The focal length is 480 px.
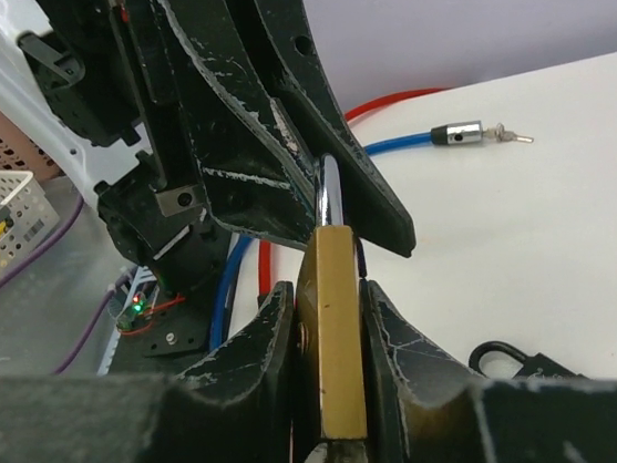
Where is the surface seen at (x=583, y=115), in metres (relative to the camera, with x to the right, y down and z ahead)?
(0.327, -0.138, 0.548)

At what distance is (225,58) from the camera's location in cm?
16.1

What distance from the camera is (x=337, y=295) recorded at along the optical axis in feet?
0.339

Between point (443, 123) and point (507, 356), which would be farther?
point (443, 123)

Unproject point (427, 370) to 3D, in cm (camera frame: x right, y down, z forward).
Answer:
(2.0, 2.3, 7.9)

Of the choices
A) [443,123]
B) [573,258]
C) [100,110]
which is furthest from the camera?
[443,123]

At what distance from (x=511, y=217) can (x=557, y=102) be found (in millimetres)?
211

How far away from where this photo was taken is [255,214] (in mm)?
191

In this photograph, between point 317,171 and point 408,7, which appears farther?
point 408,7

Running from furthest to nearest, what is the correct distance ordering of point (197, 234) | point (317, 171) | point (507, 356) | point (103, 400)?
point (197, 234) → point (507, 356) → point (317, 171) → point (103, 400)

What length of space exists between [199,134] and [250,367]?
12.1 centimetres

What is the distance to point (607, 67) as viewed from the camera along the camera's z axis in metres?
0.603

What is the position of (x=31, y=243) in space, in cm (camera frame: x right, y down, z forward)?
(-37.6, 1.6, 67.3)

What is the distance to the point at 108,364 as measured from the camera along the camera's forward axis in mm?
490

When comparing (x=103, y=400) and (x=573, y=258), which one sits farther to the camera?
(x=573, y=258)

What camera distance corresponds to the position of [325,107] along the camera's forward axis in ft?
0.533

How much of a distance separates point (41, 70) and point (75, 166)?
0.141 meters

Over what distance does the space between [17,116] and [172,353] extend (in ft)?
0.821

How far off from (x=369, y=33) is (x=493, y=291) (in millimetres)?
416

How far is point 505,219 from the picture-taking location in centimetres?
47.2

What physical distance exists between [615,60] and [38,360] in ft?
2.587

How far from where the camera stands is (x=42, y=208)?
0.681 metres

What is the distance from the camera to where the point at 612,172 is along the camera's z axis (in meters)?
0.474
